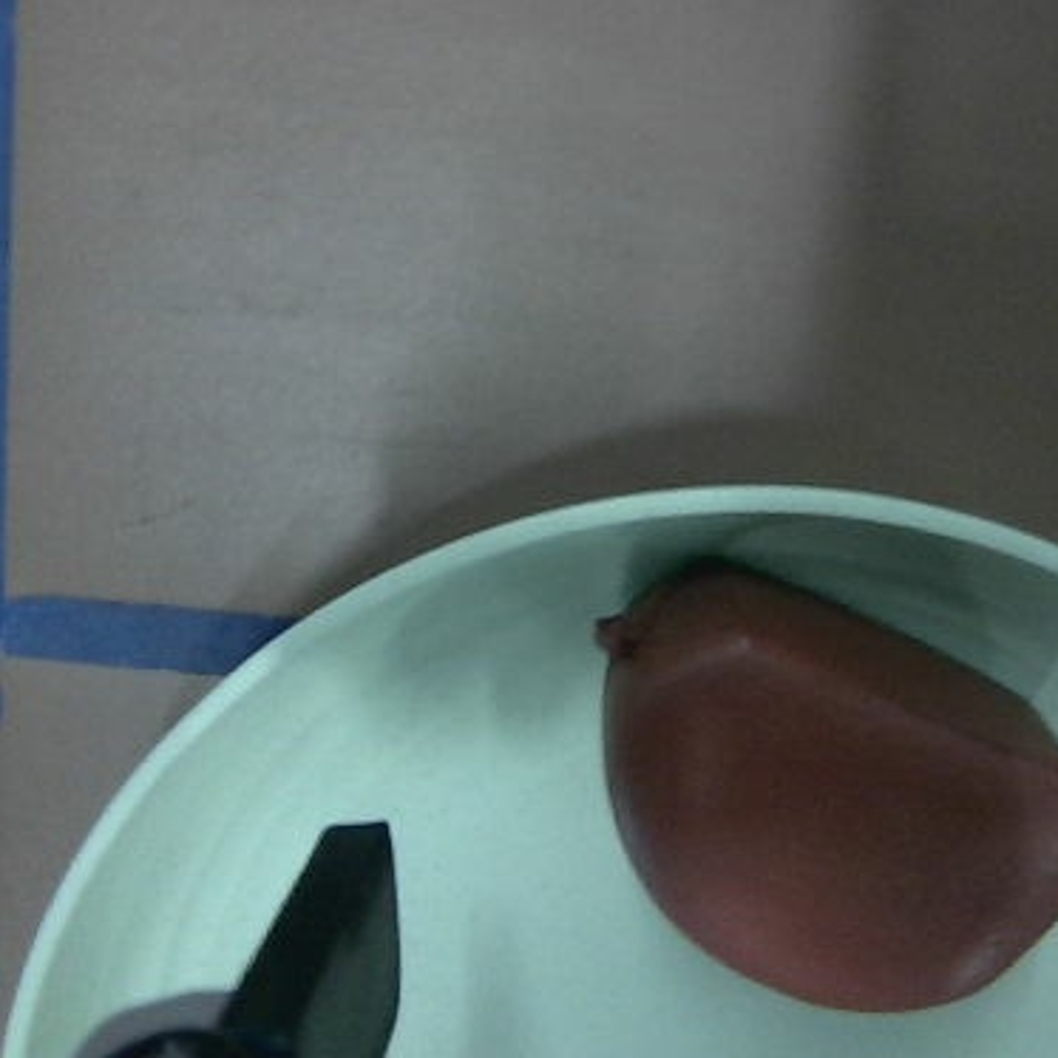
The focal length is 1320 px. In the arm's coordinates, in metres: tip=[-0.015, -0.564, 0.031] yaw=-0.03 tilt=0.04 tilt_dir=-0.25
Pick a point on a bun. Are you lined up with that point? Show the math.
Bun: pixel (846, 829)
Going straight down, the gripper lands at: (787, 854)
Error right in the picture: about 0.006 m
Error up in the picture: about 0.006 m
Picture right, in the arm's axes = (cos(yaw), sin(yaw)) = (cos(-0.03), sin(-0.03)) = (1.000, -0.030)
Picture up, in the arm's axes = (-sin(yaw), cos(yaw)) = (0.030, 1.000)
Move = error right * picture right + error up * picture up = 0.006 * (1.000, -0.030) + 0.006 * (0.030, 1.000) = (0.006, 0.006) m
Target = tip + move = (-0.015, -0.564) + (0.006, 0.006) = (-0.009, -0.558) m
Length of the move = sqrt(0.006^2 + 0.006^2) = 0.008 m
Lined up (within 0.02 m)? 0.008 < 0.02, so yes
